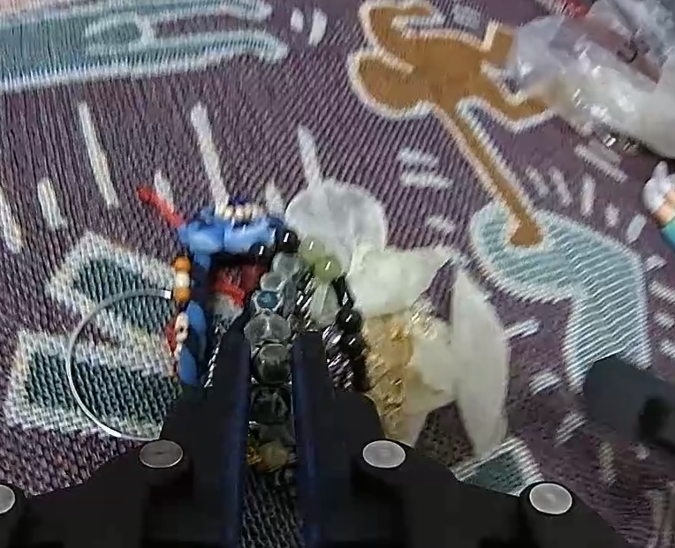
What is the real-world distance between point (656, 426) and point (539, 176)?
0.18 meters

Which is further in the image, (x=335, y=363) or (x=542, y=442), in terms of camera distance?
(x=542, y=442)

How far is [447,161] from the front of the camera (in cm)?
25.5

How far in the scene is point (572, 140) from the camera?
0.31 metres

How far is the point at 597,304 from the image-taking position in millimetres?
240

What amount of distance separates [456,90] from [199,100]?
14.7cm

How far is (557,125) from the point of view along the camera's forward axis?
31.0 cm

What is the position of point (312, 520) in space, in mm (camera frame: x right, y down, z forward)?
(-3, 37, 75)

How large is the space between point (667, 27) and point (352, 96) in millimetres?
285

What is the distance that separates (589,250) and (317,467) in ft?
0.73

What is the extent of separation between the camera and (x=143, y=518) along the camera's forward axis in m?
0.07

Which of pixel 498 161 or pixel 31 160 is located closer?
pixel 31 160

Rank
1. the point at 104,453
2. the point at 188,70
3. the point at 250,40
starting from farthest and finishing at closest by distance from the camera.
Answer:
1. the point at 250,40
2. the point at 188,70
3. the point at 104,453

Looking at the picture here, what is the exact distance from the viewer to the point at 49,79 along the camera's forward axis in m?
0.20

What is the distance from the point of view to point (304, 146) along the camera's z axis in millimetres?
227

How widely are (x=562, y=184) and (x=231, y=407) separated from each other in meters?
0.24

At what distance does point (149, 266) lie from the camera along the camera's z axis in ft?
0.57

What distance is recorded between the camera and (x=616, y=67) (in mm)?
311

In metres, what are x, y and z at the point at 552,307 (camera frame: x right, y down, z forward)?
(0.095, 0.017, 0.228)

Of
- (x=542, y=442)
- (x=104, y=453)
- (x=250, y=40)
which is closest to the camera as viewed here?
(x=104, y=453)

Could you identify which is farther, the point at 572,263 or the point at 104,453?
the point at 572,263

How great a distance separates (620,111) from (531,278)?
0.418 feet

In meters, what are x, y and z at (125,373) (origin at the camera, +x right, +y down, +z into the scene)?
(-0.063, 0.031, 0.154)
